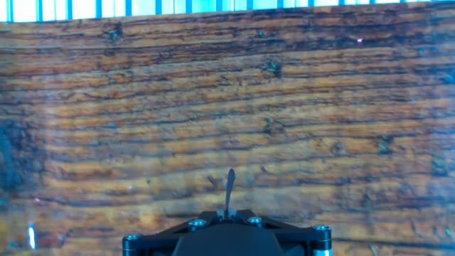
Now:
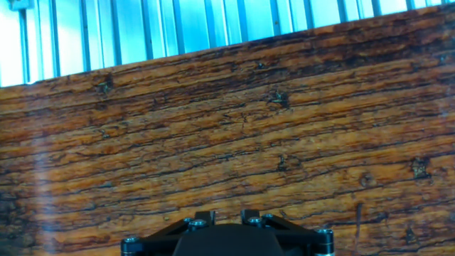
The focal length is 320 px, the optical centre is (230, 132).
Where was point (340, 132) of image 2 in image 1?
[322, 105]
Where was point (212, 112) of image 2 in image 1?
[212, 73]
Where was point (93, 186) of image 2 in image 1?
[98, 125]
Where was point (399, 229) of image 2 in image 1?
[358, 193]
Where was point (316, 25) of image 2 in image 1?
[315, 4]
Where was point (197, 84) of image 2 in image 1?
[200, 45]
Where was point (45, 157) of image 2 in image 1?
[55, 93]
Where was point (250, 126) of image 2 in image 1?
[244, 90]
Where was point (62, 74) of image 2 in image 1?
[74, 17]
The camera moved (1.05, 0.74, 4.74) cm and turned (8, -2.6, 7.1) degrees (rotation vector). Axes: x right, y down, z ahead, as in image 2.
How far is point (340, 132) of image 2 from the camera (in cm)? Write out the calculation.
Same point in image 1: (322, 105)
Lens distortion: small
Corrected for the turn = (322, 105) rotated by (-8, 2.6, -7.1) degrees = (336, 137)
Disparity in y = 137 - 132 = 5 px, too small to triangulate
Depth: about 37.4 cm
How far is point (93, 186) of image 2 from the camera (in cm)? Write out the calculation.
Same point in image 1: (98, 125)
Lens distortion: small
Corrected for the turn = (98, 125) rotated by (-8, 2.6, -7.1) degrees = (116, 185)
Disparity in x = 116 - 93 = 23 px
Pixels from centre = 116 - 230 = -114 px
Depth = (focal length * move right - pixels from centre * move ahead) / disparity = (320 * 1.05 - (-114) * 4.74) / 23 = (336 - (-540.36)) / 23 = 876.36 / 23 = 38.1 cm
